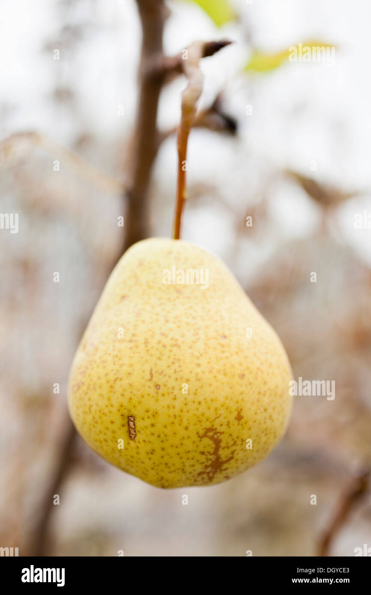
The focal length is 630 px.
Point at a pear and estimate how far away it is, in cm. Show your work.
Position in the image: (179, 370)
Edges: (147, 239), (206, 484)
Apparent span = √((206 − 147)² + (484 − 239)²) = 252 px
True span ≈ 8.1 cm
Distance from the camera = focal length × true span ÷ apparent span = 630 × 8.1 ÷ 252 = 20.2 cm
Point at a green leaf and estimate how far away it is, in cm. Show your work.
Position in the image: (277, 58)
Edges: (244, 68), (330, 44)
Apparent span = √((330 − 244)² + (68 − 44)²) = 89 px
True span ≈ 3.9 cm
Distance from the camera = focal length × true span ÷ apparent span = 630 × 3.9 ÷ 89 = 27.6 cm
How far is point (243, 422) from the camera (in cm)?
19.7
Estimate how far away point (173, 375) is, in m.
0.193
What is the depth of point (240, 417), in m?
0.197
